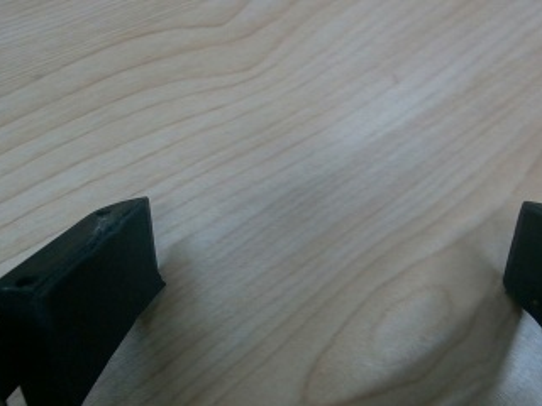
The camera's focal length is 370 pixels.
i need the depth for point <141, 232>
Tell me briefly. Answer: The camera sees point <141, 232> at a depth of 8.2 centimetres.
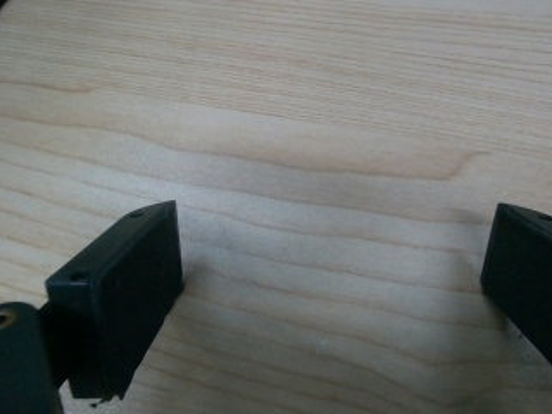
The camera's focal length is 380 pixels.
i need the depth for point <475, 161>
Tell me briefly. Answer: The camera sees point <475, 161> at a depth of 11.5 centimetres.
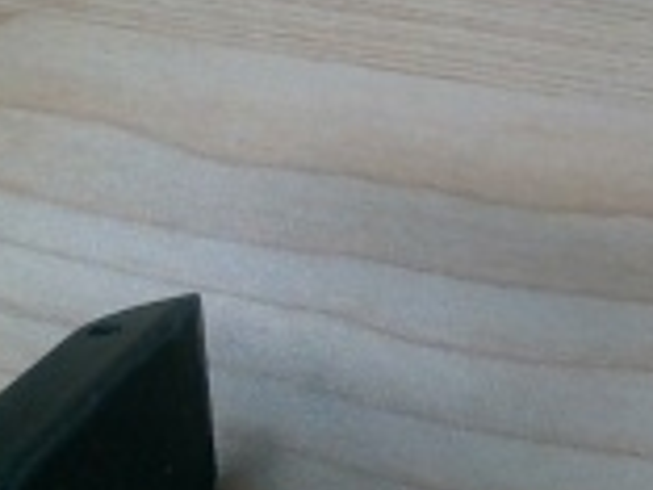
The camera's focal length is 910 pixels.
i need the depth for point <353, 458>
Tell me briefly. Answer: The camera sees point <353, 458> at a depth of 10.2 centimetres.
